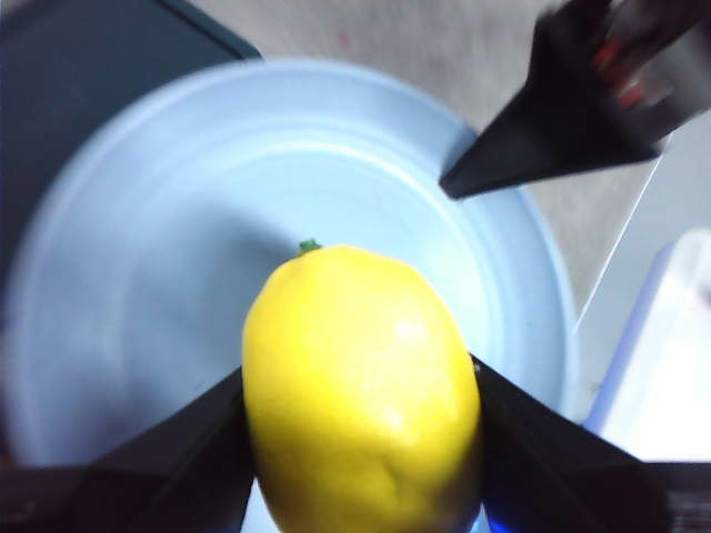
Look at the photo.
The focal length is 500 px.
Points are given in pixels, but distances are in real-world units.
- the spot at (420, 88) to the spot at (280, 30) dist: 113 mm
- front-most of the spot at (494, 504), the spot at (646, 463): the spot at (646, 463)
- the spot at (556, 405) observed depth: 273 mm
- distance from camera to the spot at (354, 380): 88 mm
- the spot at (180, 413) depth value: 97 mm
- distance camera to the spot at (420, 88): 382 mm
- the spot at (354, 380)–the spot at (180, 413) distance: 36 mm
